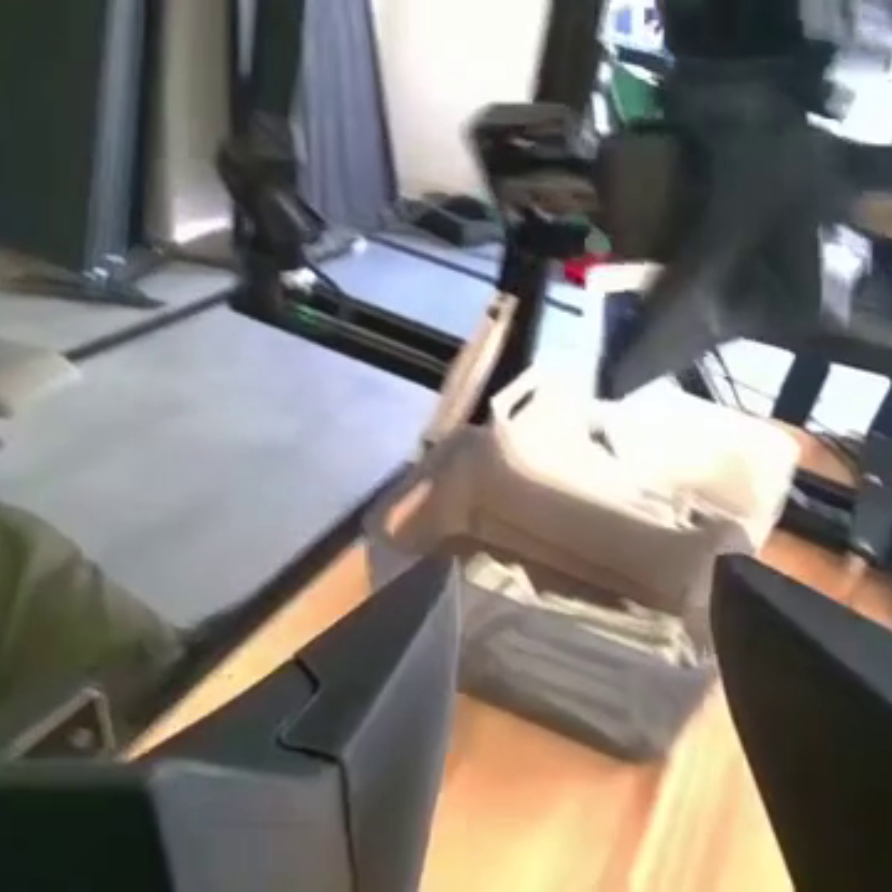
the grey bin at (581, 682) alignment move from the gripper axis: 1.9 centimetres right; 19.4 centimetres down
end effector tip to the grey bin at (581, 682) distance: 30.9 centimetres
